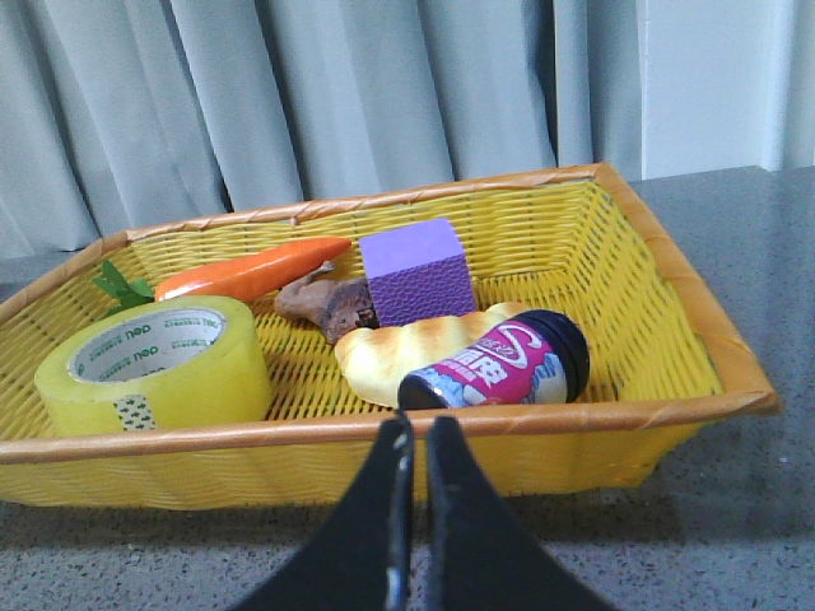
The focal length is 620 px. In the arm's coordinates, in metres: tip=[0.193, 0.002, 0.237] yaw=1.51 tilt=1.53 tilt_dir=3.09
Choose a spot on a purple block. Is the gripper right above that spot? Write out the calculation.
Purple block: pixel (413, 269)
Spot straight below the gripper: below the picture
Offset right in the picture: about -0.007 m
Offset up in the picture: about 0.237 m
Picture right, in the arm's axes = (cos(yaw), sin(yaw)) = (cos(1.51), sin(1.51)) = (0.061, 0.998)
Picture up, in the arm's axes = (-sin(yaw), cos(yaw)) = (-0.998, 0.061)
Move = offset right * picture right + offset up * picture up = -0.007 * (0.061, 0.998) + 0.237 * (-0.998, 0.061) = (-0.237, 0.007) m
Target = tip + move = (0.193, 0.002) + (-0.237, 0.007) = (-0.044, 0.009) m
Distance to move = sqrt((-0.237)^2 + 0.007^2) = 0.237 m
Lined up (within 0.02 m)? 0.237 >= 0.02, so no
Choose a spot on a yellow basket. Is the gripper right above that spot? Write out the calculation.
Yellow basket: pixel (713, 343)
Spot straight below the gripper: below the picture
Offset right in the picture: about 0.099 m
Offset up in the picture: about 0.100 m
Picture right, in the arm's axes = (cos(yaw), sin(yaw)) = (cos(1.51), sin(1.51)) = (0.061, 0.998)
Picture up, in the arm's axes = (-sin(yaw), cos(yaw)) = (-0.998, 0.061)
Move = offset right * picture right + offset up * picture up = 0.099 * (0.061, 0.998) + 0.100 * (-0.998, 0.061) = (-0.094, 0.105) m
Target = tip + move = (0.193, 0.002) + (-0.094, 0.105) = (0.099, 0.107) m
Distance to move = sqrt((-0.094)^2 + 0.105^2) = 0.141 m
Lined up (within 0.02 m)? 0.141 >= 0.02, so no
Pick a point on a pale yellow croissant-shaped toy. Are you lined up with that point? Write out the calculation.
Pale yellow croissant-shaped toy: pixel (408, 351)
Spot straight below the gripper: below the picture
Offset right in the picture: about -0.015 m
Offset up in the picture: about 0.181 m
Picture right, in the arm's axes = (cos(yaw), sin(yaw)) = (cos(1.51), sin(1.51)) = (0.061, 0.998)
Picture up, in the arm's axes = (-sin(yaw), cos(yaw)) = (-0.998, 0.061)
Move = offset right * picture right + offset up * picture up = -0.015 * (0.061, 0.998) + 0.181 * (-0.998, 0.061) = (-0.182, -0.004) m
Target = tip + move = (0.193, 0.002) + (-0.182, -0.004) = (0.011, -0.002) m
Distance to move = sqrt((-0.182)^2 + (-0.004)^2) = 0.182 m
Lined up (within 0.02 m)? 0.182 >= 0.02, so no
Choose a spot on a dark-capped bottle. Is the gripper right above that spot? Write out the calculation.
Dark-capped bottle: pixel (499, 363)
Spot straight below the gripper: below the picture
Offset right in the picture: about 0.027 m
Offset up in the picture: about 0.139 m
Picture right, in the arm's axes = (cos(yaw), sin(yaw)) = (cos(1.51), sin(1.51)) = (0.061, 0.998)
Picture up, in the arm's axes = (-sin(yaw), cos(yaw)) = (-0.998, 0.061)
Move = offset right * picture right + offset up * picture up = 0.027 * (0.061, 0.998) + 0.139 * (-0.998, 0.061) = (-0.137, 0.035) m
Target = tip + move = (0.193, 0.002) + (-0.137, 0.035) = (0.056, 0.037) m
Distance to move = sqrt((-0.137)^2 + 0.035^2) = 0.141 m
Lined up (within 0.02 m)? 0.141 >= 0.02, so no
